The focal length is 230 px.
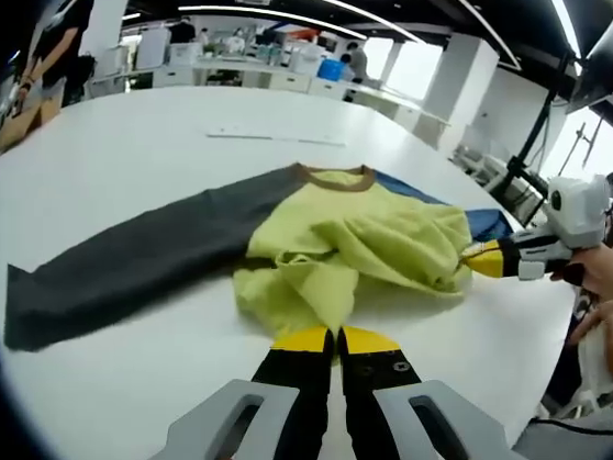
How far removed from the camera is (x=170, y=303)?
15.0 centimetres

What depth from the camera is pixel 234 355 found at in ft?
0.45

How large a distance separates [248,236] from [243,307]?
74 mm

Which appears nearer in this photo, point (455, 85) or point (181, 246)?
point (181, 246)

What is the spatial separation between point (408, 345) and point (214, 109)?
634 millimetres

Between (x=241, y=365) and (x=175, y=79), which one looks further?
(x=175, y=79)

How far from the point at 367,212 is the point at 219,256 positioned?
0.617 ft

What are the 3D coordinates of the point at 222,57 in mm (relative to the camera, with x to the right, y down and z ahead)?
(-1927, -3638, 3746)

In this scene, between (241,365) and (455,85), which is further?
(455,85)

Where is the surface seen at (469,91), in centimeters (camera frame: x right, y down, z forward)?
(275.0, -244.6, 277.3)

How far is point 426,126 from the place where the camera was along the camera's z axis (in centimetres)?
322.3

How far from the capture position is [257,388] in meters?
0.06

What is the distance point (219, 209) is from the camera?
9.36 inches

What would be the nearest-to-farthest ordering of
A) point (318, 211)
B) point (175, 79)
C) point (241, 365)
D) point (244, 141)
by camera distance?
point (241, 365) → point (318, 211) → point (244, 141) → point (175, 79)

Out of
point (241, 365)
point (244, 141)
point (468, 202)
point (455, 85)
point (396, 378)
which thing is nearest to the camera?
point (396, 378)

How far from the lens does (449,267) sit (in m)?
0.17

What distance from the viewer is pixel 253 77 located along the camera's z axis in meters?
3.56

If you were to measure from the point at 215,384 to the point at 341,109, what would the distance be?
0.91 m

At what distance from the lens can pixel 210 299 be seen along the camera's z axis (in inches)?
6.42

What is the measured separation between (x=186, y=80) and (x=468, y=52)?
14.112ft

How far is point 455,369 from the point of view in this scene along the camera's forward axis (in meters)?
0.14

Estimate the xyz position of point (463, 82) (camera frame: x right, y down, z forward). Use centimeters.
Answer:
(256.0, -253.2, 268.9)

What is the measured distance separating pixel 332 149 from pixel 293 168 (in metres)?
0.15
